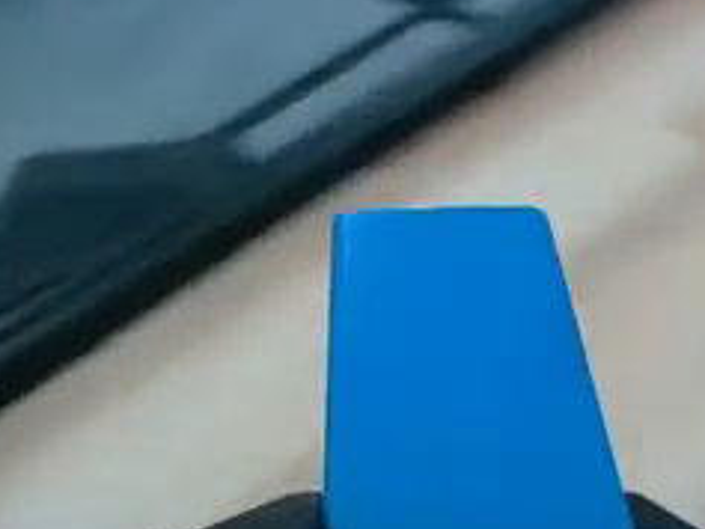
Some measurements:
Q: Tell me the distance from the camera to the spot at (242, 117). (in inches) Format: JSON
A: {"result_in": 82.6}
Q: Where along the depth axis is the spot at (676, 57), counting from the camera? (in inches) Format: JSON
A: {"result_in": 15.8}
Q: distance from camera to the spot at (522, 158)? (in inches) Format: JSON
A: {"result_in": 14.8}
